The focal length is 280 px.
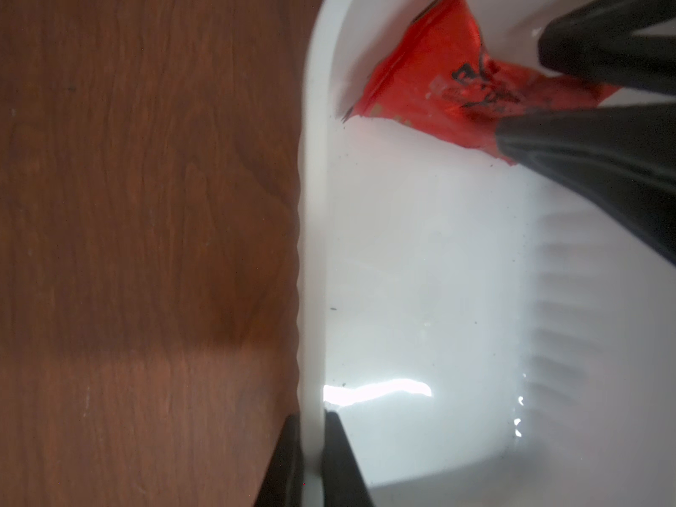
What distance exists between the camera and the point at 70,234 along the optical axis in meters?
0.112

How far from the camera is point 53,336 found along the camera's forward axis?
0.112m

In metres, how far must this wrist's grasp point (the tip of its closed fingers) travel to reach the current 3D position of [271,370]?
0.053

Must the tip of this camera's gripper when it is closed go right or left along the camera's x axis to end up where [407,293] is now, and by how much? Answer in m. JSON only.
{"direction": "right", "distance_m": 0.043}

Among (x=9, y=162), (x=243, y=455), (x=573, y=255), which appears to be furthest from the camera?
(x=573, y=255)

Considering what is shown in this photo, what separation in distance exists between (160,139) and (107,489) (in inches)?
6.09

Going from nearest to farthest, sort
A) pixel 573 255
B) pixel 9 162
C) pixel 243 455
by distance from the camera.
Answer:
pixel 9 162 < pixel 243 455 < pixel 573 255

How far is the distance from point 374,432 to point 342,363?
40 millimetres

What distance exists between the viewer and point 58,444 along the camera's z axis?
11.6 centimetres

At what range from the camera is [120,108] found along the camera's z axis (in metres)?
0.114

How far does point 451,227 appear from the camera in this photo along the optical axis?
5.97 inches

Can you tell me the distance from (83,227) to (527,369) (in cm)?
23.6

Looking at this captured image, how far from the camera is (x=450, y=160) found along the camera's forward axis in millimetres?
146

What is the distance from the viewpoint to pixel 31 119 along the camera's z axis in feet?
0.346

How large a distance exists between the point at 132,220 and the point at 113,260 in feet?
0.060

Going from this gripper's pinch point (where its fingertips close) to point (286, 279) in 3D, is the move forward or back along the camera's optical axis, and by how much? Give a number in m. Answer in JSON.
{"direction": "forward", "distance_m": 0.044}

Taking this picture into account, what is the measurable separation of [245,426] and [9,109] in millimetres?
164

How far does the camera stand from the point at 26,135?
10.5 centimetres

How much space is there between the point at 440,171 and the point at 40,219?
0.592 feet

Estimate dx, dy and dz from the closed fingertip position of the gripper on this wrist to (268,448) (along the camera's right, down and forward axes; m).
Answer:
(-0.029, 0.044, 0.049)

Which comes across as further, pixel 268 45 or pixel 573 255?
pixel 573 255

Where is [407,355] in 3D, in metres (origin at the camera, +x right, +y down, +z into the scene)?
(0.035, 0.050, 0.151)

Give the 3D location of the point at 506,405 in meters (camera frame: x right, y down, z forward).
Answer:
(0.096, 0.082, 0.171)

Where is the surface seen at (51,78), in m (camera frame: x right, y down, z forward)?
(-0.117, -0.067, 0.107)

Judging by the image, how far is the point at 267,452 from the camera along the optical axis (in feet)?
0.471

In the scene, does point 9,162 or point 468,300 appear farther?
point 468,300
